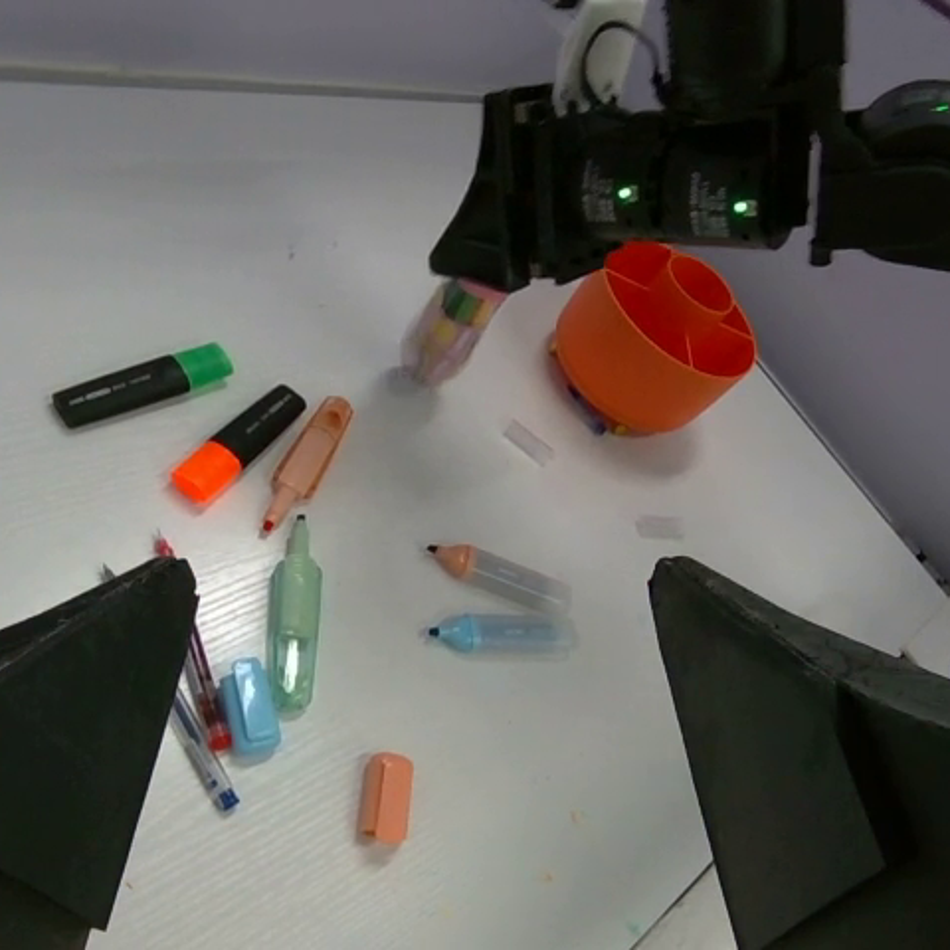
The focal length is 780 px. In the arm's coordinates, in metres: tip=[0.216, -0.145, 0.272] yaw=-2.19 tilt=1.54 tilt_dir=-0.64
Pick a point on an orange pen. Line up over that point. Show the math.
Orange pen: pixel (297, 475)
Going straight down, the gripper lands at: (188, 848)
Gap right in the picture ≈ 0.023 m
Gap up in the picture ≈ 0.204 m
Picture right, in the arm's axes = (cos(yaw), sin(yaw)) = (cos(-2.19), sin(-2.19)) = (-0.580, -0.814)
Picture up, in the arm's axes = (-sin(yaw), cos(yaw)) = (0.814, -0.580)
Move = gap right × picture right + gap up × picture up = 0.023 × (-0.580, -0.814) + 0.204 × (0.814, -0.580) = (0.153, -0.137) m
Goal = tip + move = (0.216, -0.145) + (0.153, -0.137) = (0.369, -0.282) m
Distance to move = √(0.153² + (-0.137)²) = 0.205 m
Lined up before the move (within 0.02 m)? 0.205 ≥ 0.02, so no
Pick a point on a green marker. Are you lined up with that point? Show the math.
Green marker: pixel (297, 574)
Going straight down, the gripper lands at: (188, 848)
Gap right in the picture ≈ 0.030 m
Gap up in the picture ≈ 0.138 m
Picture right, in the arm's axes = (cos(yaw), sin(yaw)) = (cos(-2.19), sin(-2.19)) = (-0.580, -0.814)
Picture up, in the arm's axes = (-sin(yaw), cos(yaw)) = (0.814, -0.580)
Move = gap right × picture right + gap up × picture up = 0.030 × (-0.580, -0.814) + 0.138 × (0.814, -0.580) = (0.095, -0.104) m
Goal = tip + move = (0.216, -0.145) + (0.095, -0.104) = (0.311, -0.249) m
Distance to move = √(0.095² + (-0.104)²) = 0.141 m
Lined up (within 0.02 m)? 0.141 ≥ 0.02, so no
